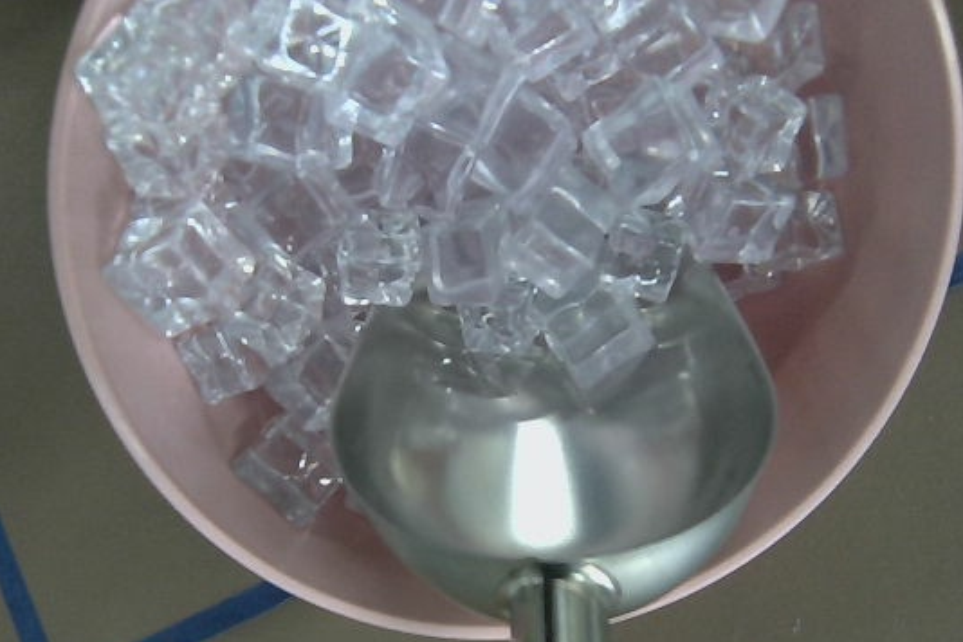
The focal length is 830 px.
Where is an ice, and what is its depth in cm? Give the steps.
Pixel: (291, 466)
Opposite edges: (259, 438), (328, 498)
Size in pixels = √((328 − 259)² + (498 − 438)²) = 91 px
Actual size ≈ 2.5 cm
Depth = focal length × actual size ÷ size in pixels = 830 × 2.5 ÷ 91 = 22.8 cm
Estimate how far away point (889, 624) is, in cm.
26.8
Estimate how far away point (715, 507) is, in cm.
15.9
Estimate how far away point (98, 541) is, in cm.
30.3
